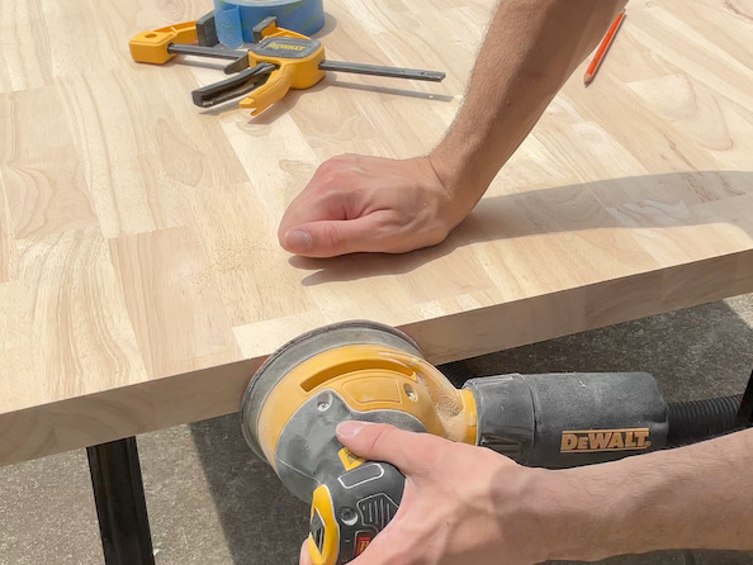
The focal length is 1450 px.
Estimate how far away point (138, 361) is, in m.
0.986
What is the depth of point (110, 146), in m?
1.209
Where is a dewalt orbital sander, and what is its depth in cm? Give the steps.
Position in the image: (434, 408)
Opposite edges: (246, 431), (735, 408)
Apparent size = √((735 − 246)² + (431 − 408)²) = 490 px
Real size ≈ 33.3 cm
Distance from the camera = focal length × real size ÷ apparent size = 1450 × 33.3 ÷ 490 = 98.5 cm
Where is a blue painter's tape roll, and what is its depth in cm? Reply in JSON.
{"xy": [266, 4], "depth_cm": 136.6}
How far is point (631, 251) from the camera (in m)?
1.105
